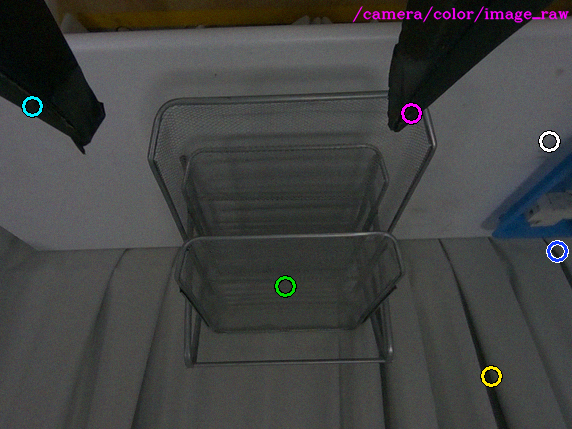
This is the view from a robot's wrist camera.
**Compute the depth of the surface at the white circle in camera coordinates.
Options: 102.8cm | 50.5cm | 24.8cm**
50.5cm

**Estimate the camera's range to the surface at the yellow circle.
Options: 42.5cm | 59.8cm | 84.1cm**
59.8cm

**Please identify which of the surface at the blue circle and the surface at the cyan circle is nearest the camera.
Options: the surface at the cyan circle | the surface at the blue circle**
the surface at the cyan circle

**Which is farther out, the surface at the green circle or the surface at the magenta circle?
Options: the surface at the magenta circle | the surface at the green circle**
the surface at the green circle

